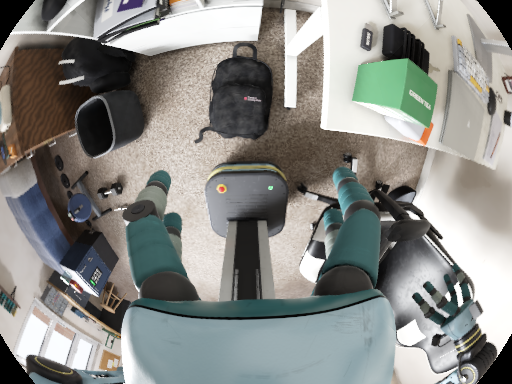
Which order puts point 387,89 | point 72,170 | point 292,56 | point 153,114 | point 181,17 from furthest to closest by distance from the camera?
point 72,170 > point 153,114 > point 292,56 > point 181,17 > point 387,89

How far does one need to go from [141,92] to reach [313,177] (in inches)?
48.66

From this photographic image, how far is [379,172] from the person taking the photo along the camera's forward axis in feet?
3.653

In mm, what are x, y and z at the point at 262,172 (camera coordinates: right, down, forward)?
(31, -93, 836)

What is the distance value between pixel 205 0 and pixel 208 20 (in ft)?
0.384

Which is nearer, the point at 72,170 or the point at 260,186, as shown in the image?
the point at 260,186

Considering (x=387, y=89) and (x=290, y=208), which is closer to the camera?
(x=387, y=89)

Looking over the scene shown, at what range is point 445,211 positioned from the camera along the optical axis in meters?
0.834

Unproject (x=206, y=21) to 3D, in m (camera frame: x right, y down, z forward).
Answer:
(-0.186, -0.639, 0.421)

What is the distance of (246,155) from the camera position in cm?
103.8

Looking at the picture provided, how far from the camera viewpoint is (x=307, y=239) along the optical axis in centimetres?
141.7

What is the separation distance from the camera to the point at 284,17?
600mm

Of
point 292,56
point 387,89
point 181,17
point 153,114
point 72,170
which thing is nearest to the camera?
point 387,89

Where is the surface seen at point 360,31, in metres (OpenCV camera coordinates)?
(0.167, -0.257, 0.161)

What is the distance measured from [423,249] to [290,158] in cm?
90.1

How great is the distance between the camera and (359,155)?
1047mm

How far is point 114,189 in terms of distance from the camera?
101.6 cm

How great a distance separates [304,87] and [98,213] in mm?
1942

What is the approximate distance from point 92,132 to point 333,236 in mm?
1282

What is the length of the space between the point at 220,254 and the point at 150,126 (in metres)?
1.170

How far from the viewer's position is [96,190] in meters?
1.110

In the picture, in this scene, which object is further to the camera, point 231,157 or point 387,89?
point 231,157

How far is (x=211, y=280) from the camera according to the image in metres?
1.710
